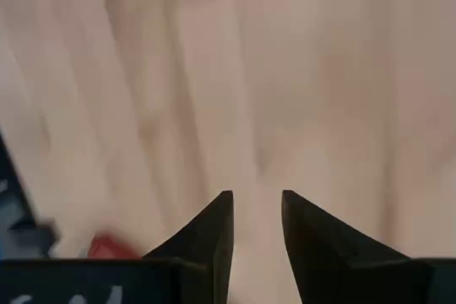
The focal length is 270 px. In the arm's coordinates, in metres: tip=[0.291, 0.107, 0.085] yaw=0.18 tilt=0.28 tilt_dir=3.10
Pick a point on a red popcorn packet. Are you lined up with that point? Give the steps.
Red popcorn packet: at (110, 247)
Where the gripper would land: (283, 142)
Gap right in the picture: about -0.153 m
Gap up in the picture: about -0.108 m
Picture right, in the arm's axes = (cos(yaw), sin(yaw)) = (cos(0.18), sin(0.18)) = (0.984, 0.179)
Picture up, in the arm's axes = (-sin(yaw), cos(yaw)) = (-0.179, 0.984)
Move = gap right * picture right + gap up * picture up = -0.153 * (0.984, 0.179) + (-0.108) * (-0.179, 0.984) = (-0.131, -0.134) m
Goal = tip + move = (0.291, 0.107) + (-0.131, -0.134) = (0.160, -0.027) m
Distance to move = sqrt((-0.131)^2 + (-0.134)^2) = 0.187 m
Lined up (within 0.02 m)? 0.187 >= 0.02, so no
